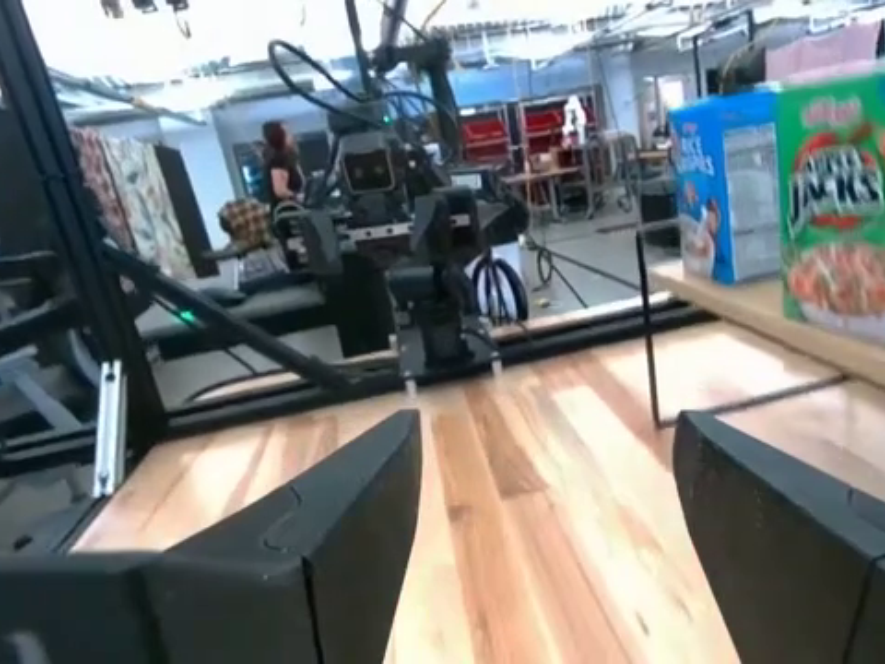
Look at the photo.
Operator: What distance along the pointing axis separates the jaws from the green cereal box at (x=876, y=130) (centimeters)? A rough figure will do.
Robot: 17cm.
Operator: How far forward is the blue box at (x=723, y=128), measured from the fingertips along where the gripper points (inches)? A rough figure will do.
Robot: I'd say 12in.
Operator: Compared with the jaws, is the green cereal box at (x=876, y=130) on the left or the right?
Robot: Right for the green cereal box at (x=876, y=130).
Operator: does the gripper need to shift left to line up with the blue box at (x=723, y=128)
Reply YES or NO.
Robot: NO
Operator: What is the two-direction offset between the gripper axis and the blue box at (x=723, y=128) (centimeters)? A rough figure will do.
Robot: It's 13cm right and 5cm up.
